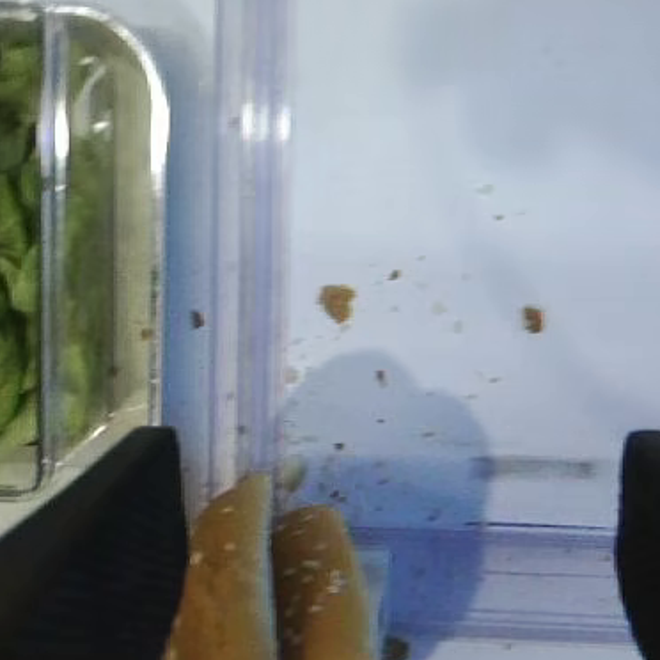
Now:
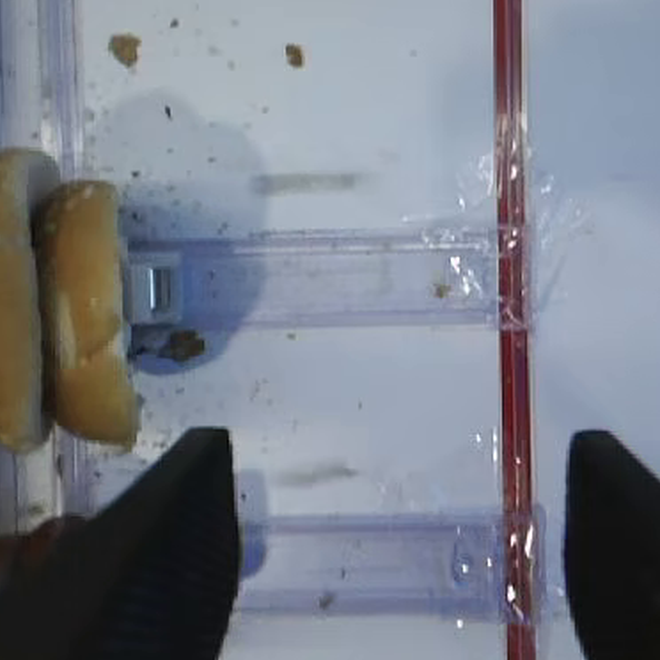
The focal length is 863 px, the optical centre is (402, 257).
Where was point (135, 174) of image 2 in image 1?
[339, 446]
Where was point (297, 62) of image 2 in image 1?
[535, 327]
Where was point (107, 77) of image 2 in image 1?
[314, 333]
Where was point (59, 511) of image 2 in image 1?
out of view
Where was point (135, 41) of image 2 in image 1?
[349, 294]
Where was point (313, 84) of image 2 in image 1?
[552, 357]
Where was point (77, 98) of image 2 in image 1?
[278, 355]
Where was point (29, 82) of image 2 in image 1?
[224, 334]
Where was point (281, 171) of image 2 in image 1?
[507, 452]
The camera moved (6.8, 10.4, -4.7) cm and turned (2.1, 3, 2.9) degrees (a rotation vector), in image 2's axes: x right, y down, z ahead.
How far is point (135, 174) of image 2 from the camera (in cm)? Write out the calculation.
Match in image 1: (339, 446)
Lens distortion: small
Corrected for the turn = (339, 446) rotated by (-2.1, -3, -2.9) degrees = (303, 485)
Shift in y = 485 - 174 = 311 px
Pixels from centre = 485 - 257 = 228 px
Depth = (focal length × move down - pixels from centre × move ahead) / shift = (863 × 10.4 - 228 × (-4.7)) / 311 = (8975.2 - (-1071.6)) / 311 = 10046.8 / 311 = 32.3 cm
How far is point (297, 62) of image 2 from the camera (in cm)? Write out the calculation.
Match in image 1: (535, 327)
Lens distortion: small
Corrected for the turn = (535, 327) rotated by (-2.1, -3, -2.9) degrees = (494, 353)
Shift in y = 353 - 62 = 291 px
Pixels from centre = 353 - 257 = 96 px
Depth = (focal length × move down - pixels from centre × move ahead) / shift = (863 × 10.4 - 96 × (-4.7)) / 291 = (8975.2 - (-451.2)) / 291 = 9426.4 / 291 = 32.4 cm
